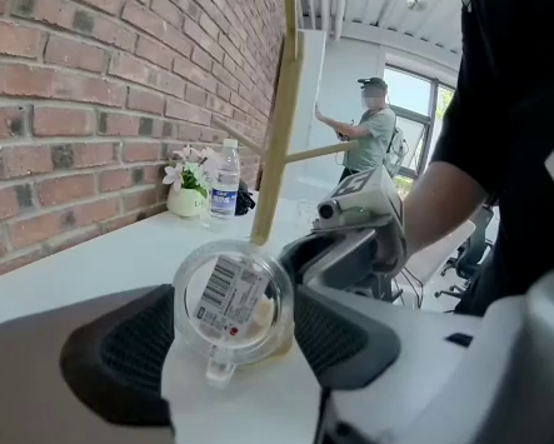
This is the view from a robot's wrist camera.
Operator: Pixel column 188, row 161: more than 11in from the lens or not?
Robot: yes
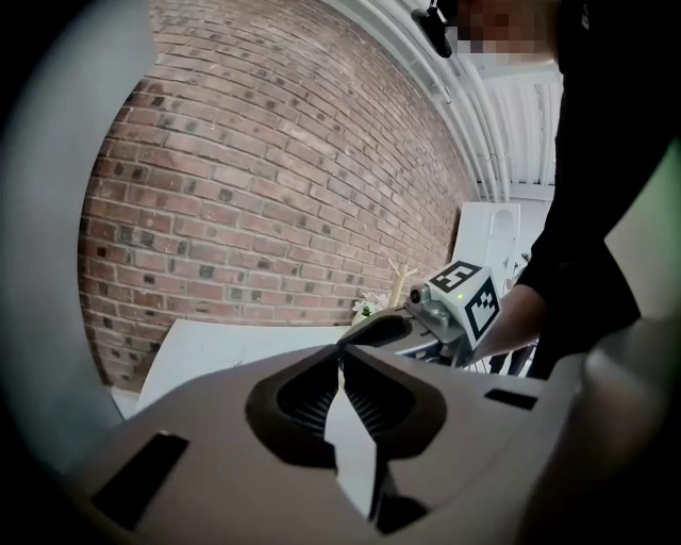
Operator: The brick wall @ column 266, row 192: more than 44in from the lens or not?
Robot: no
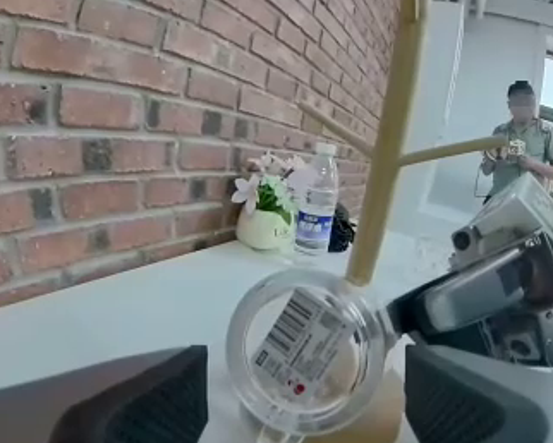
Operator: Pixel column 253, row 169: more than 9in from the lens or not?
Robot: yes
